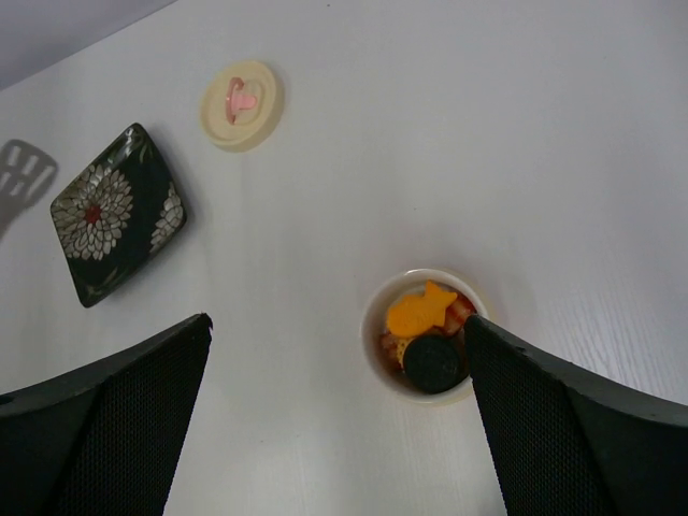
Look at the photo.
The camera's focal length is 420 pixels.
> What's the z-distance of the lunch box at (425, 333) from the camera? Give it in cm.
34.8 centimeters
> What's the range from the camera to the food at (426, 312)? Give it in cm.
35.0 centimeters
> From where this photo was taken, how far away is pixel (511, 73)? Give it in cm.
41.3 centimeters
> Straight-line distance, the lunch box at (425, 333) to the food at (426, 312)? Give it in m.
0.018 meters
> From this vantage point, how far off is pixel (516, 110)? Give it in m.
0.404 meters
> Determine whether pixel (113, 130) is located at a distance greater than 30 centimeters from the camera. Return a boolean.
true
